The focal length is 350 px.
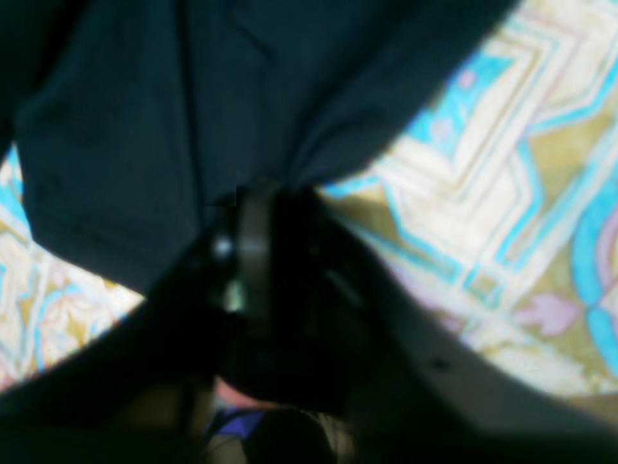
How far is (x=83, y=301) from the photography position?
0.154m

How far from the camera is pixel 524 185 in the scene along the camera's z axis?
0.305 ft

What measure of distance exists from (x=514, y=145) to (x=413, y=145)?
0.024 metres

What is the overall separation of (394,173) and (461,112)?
2.2 centimetres

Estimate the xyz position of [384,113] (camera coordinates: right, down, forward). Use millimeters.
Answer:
(21, -33, 100)

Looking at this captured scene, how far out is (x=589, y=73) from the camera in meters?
0.085

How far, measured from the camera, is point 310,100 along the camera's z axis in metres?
0.106

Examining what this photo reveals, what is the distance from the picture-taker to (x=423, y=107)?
9.7cm

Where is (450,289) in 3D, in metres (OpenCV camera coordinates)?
(0.039, 0.016, 0.103)

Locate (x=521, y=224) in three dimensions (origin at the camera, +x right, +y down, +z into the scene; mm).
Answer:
(53, -2, 95)

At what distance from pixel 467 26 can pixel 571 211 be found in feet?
0.170

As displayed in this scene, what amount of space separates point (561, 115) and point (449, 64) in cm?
2.9

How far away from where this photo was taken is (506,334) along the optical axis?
10.1 centimetres

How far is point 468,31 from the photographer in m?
0.091

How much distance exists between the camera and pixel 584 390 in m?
0.097

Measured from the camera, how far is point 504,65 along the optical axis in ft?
0.294

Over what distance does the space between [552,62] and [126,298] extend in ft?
0.511

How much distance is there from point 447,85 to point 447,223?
3.6 cm
